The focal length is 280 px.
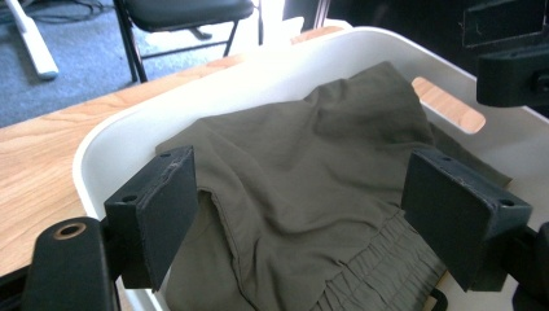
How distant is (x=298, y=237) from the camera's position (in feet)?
0.600

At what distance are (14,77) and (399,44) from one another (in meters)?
1.499

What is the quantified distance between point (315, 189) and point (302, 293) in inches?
3.53

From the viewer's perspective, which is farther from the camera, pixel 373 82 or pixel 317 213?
pixel 373 82

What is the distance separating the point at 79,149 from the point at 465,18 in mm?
243

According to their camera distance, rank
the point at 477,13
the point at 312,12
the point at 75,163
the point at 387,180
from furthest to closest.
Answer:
the point at 312,12 → the point at 387,180 → the point at 477,13 → the point at 75,163

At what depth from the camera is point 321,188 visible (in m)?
0.228

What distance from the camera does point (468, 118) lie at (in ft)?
1.128

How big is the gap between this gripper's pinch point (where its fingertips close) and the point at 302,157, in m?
0.134

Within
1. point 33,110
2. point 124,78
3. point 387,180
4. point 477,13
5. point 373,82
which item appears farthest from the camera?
point 124,78

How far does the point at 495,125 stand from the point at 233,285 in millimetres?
231

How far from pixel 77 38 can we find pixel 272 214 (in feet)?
5.373

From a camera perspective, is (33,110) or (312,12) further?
(312,12)

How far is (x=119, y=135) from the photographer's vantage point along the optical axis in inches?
6.26

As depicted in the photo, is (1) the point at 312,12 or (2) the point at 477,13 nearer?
(2) the point at 477,13

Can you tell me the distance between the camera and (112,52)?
1319 mm

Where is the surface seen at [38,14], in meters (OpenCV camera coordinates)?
(-1.218, -0.726, 1.444)

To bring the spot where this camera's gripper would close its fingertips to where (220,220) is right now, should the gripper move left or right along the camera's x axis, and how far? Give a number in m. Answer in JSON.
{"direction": "left", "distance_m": 0.039}

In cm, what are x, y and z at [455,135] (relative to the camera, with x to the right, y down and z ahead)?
(15.9, -1.7, 24.3)

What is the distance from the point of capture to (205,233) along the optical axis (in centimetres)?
15.5

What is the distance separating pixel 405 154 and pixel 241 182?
150 mm

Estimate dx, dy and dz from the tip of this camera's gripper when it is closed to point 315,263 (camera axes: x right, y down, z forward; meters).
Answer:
(0.014, 0.058, 0.055)

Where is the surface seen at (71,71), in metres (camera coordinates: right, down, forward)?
(-0.873, -0.361, 1.205)

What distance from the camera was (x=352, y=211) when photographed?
0.661 ft

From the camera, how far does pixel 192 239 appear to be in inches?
6.13

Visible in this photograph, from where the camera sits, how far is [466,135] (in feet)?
0.784

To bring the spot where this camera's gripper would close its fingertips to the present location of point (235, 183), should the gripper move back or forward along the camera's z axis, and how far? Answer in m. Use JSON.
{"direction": "forward", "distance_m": 0.046}
